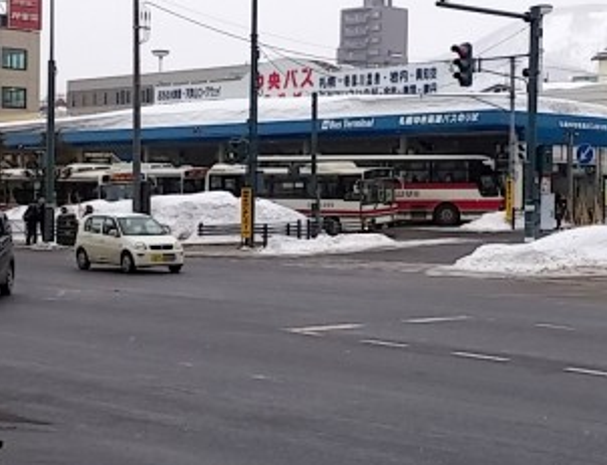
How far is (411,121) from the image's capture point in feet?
230

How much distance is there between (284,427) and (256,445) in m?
0.88

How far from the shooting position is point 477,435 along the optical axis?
1229 cm

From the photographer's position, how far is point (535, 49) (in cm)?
4319

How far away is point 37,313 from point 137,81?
26.3m

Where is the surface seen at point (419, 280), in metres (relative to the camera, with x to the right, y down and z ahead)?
(2.83, 1.19, 34.65)

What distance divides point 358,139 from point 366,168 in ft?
31.0

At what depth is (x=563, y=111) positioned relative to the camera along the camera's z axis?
2728 inches

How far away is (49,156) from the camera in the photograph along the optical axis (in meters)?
53.2

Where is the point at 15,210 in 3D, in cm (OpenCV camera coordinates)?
(-1444, -111, 7050)

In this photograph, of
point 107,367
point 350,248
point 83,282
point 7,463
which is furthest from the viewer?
point 350,248

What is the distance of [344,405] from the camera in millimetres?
14000

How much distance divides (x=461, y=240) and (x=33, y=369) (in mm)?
38638

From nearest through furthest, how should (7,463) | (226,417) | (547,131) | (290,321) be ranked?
(7,463), (226,417), (290,321), (547,131)

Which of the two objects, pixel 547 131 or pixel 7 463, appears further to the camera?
pixel 547 131

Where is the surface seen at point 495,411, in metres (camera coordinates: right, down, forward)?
(1.85, 1.72, 13.58)

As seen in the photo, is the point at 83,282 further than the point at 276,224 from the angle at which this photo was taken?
No

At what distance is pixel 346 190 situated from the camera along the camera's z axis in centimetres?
6410

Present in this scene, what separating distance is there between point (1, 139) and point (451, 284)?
41.0 meters

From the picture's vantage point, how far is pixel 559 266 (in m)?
39.5

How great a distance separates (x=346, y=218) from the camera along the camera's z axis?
208 ft

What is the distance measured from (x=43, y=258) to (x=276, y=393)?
1157 inches
